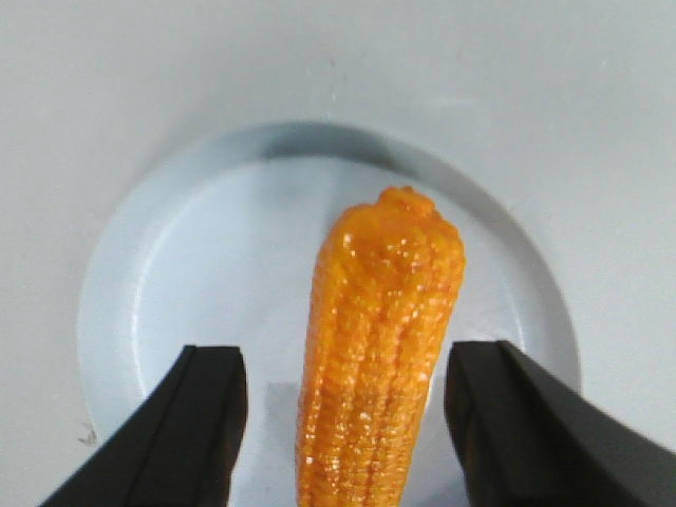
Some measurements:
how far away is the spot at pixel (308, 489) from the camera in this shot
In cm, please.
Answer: roughly 15.6 centimetres
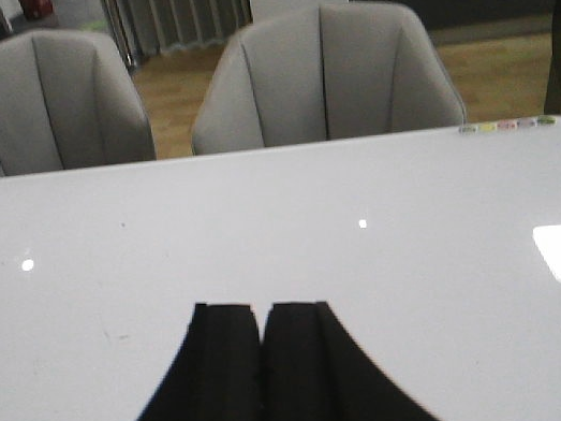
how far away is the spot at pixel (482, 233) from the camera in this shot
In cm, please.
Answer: roughly 63.0 centimetres
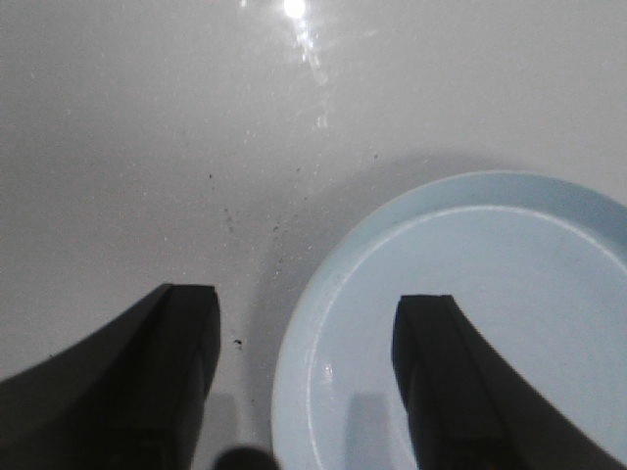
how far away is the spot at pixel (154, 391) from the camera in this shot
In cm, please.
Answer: roughly 8.1 centimetres
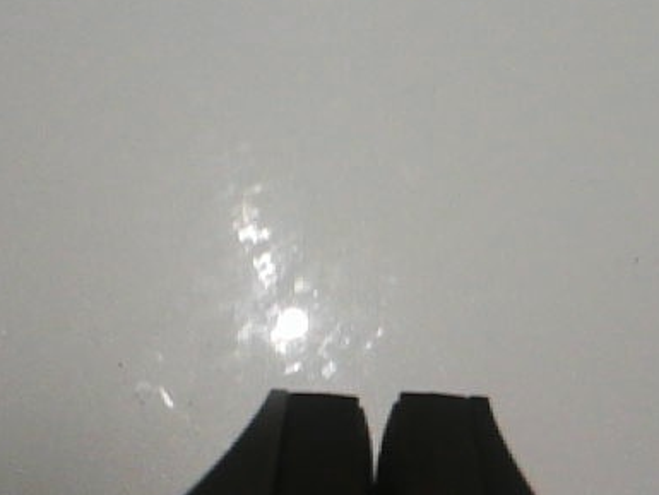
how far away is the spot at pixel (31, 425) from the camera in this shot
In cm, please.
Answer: roughly 34.6 centimetres
